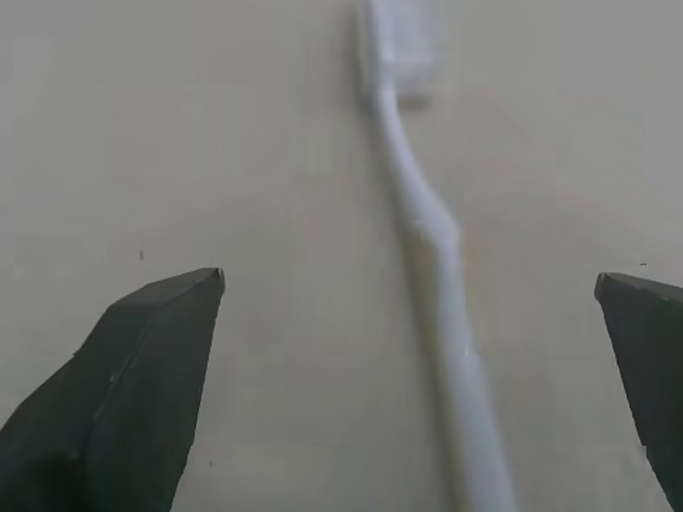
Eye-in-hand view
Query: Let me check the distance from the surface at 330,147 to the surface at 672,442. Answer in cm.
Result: 10.3
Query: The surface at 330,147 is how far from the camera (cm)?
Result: 14.7
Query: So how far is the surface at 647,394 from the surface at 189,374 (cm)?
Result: 7.0
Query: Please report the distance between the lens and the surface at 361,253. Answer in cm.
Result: 13.2
